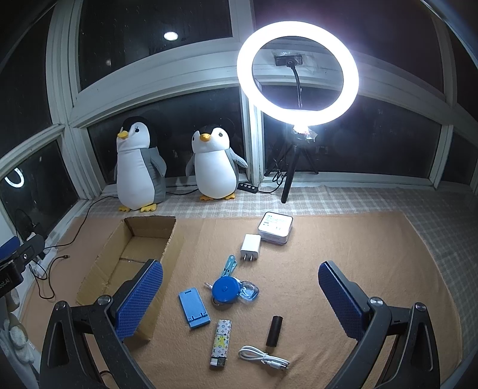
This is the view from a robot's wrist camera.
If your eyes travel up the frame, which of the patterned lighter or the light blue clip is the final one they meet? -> the light blue clip
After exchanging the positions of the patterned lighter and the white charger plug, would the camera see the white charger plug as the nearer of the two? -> yes
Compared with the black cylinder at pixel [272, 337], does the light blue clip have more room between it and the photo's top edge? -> no
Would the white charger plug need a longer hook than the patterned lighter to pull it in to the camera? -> yes
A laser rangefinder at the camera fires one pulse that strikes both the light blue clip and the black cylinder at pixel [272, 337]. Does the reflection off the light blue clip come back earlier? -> no
